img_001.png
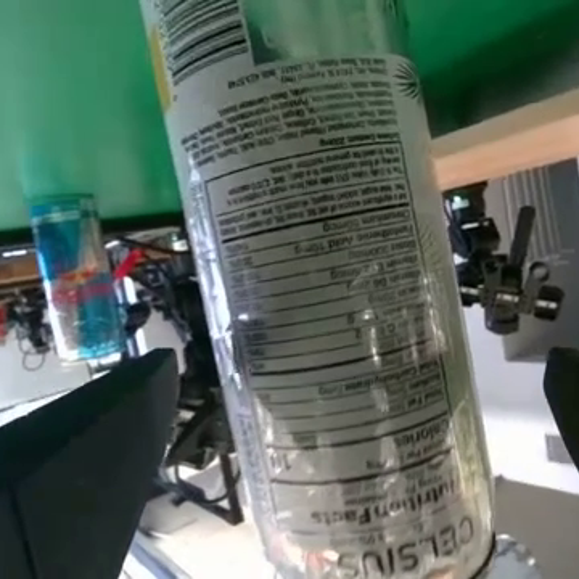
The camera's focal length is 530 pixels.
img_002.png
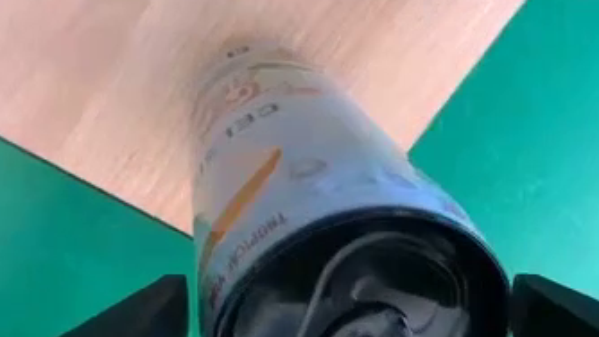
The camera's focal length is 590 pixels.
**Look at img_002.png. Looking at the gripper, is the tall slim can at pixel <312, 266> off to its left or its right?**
left

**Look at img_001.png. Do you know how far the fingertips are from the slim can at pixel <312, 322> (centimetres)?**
2.1 cm

